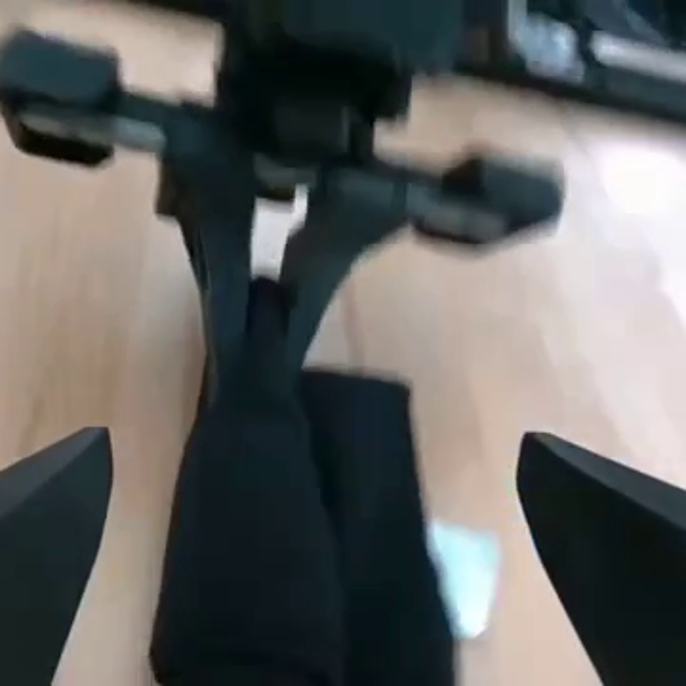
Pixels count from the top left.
> What planar nudge makes the fingers point straight at the napkin seen at (279, 515) (cm)? Digits only. Use signs: + is right and up.
(-0.6, -4.4)
> The napkin seen at (279, 515): how far in front of the fingers, along the direction the hand points (cm)? Digits only.
4.2
